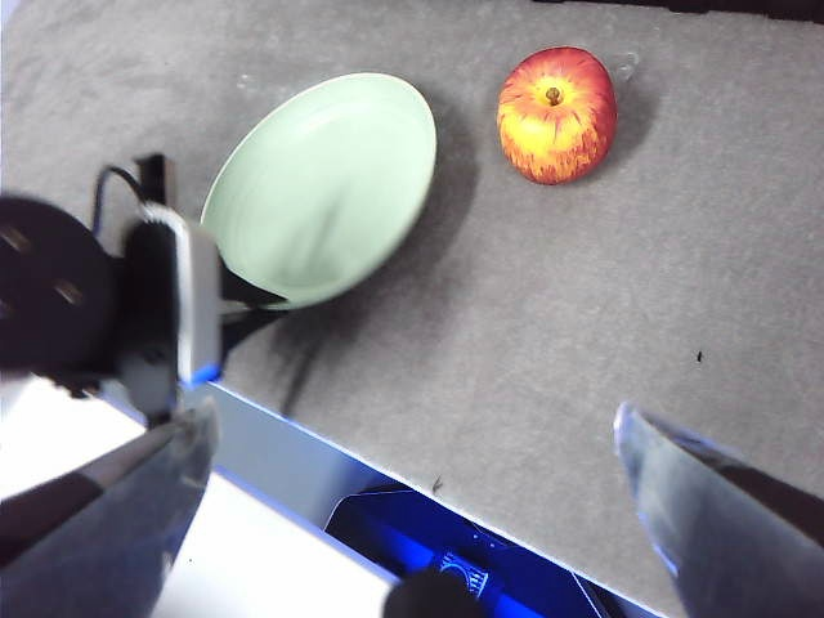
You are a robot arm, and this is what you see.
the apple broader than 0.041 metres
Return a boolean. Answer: true
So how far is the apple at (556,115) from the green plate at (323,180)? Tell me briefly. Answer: About 0.200 metres apart.
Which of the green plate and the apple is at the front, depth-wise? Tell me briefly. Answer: The closer one is the apple.
